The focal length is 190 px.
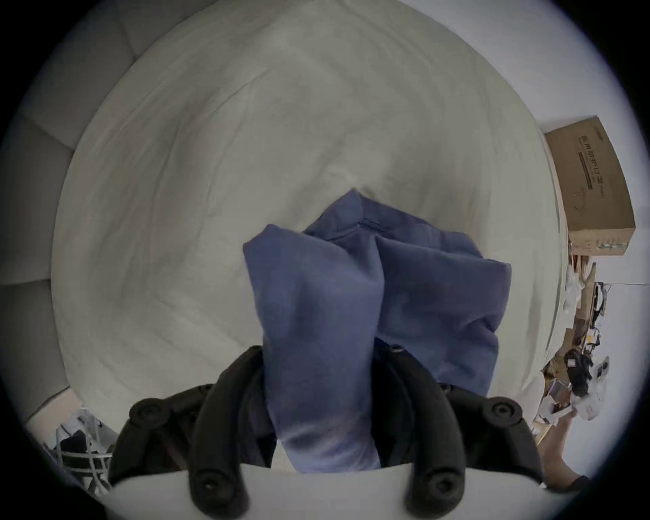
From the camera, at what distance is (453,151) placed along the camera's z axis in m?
0.160

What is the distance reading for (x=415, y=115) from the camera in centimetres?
14.9

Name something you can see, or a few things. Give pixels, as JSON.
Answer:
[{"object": "blue cloth", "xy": [352, 300]}]

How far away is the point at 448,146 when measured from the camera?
15.8 centimetres

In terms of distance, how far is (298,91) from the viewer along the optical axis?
0.137m

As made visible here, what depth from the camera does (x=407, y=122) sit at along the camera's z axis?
0.148 m

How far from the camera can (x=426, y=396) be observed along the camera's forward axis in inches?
2.08

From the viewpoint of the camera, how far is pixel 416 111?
0.150 m

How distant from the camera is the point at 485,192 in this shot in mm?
173

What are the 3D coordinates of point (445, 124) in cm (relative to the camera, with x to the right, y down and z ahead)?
(14.0, -15.9, 15.9)
